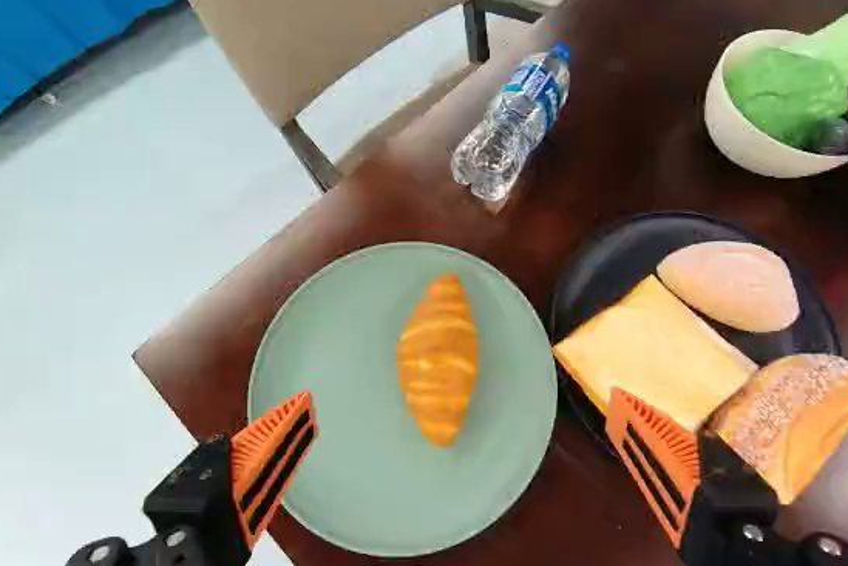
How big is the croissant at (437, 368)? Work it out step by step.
True span ≈ 13.9 cm
Opposite edges: (437, 277), (437, 444)
Apparent span = 444 - 277 = 167 px
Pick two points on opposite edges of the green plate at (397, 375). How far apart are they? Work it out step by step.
True span ≈ 26.0 cm
Opposite edges: (349, 255), (463, 540)
Apparent span = sqrt((463 - 349)^2 + (540 - 255)^2) = 307 px
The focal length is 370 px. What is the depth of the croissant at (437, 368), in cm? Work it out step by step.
Distance = focal length * true span / apparent span = 370 * 13.9 / 167 = 30.8 cm
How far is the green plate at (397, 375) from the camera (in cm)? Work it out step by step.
Distance = focal length * true span / apparent span = 370 * 26.0 / 307 = 31.3 cm
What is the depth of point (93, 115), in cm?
136.0
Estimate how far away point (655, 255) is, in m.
0.359
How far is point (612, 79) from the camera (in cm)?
44.4
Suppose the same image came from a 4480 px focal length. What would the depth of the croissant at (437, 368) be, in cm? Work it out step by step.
Distance = focal length * true span / apparent span = 4480 * 13.9 / 167 = 372.9 cm
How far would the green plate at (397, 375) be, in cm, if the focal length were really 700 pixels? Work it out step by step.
Distance = focal length * true span / apparent span = 700 * 26.0 / 307 = 59.3 cm
